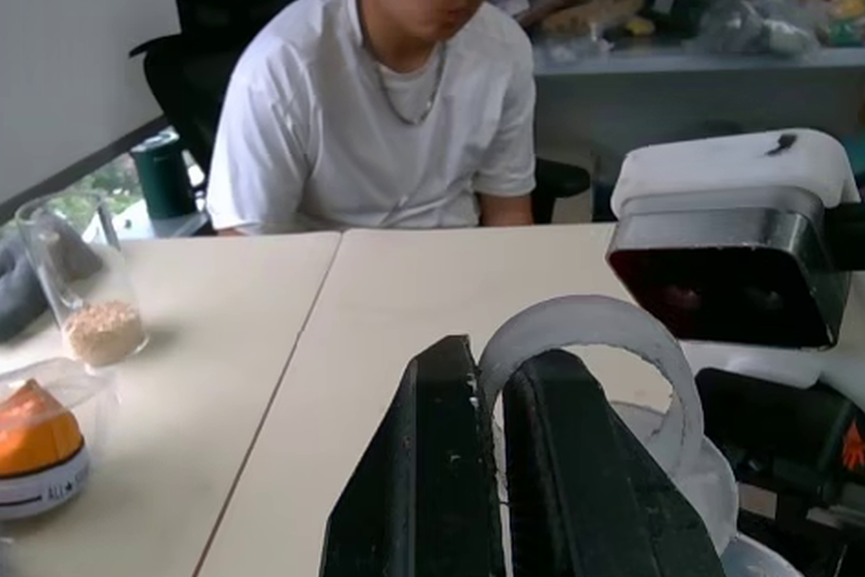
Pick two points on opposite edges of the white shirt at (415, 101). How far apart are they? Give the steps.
Physical span ≈ 40.9 cm
Endpoints: (226, 101), (534, 101)
Apparent span = 534 − 226 = 308 px
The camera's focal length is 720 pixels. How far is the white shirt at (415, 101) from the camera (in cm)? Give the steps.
Distance = focal length × physical span ÷ apparent span = 720 × 40.9 ÷ 308 = 95.6 cm
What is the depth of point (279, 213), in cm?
98.6
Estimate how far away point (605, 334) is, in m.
0.087
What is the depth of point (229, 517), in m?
0.407
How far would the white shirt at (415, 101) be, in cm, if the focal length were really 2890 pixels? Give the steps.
Distance = focal length × physical span ÷ apparent span = 2890 × 40.9 ÷ 308 = 383.8 cm
